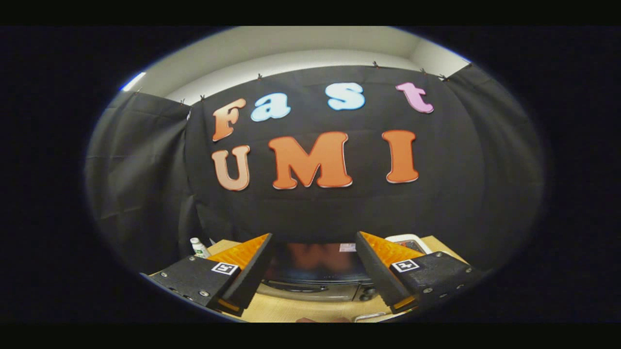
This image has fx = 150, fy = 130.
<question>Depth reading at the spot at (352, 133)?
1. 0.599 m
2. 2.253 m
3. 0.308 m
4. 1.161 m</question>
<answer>1.</answer>
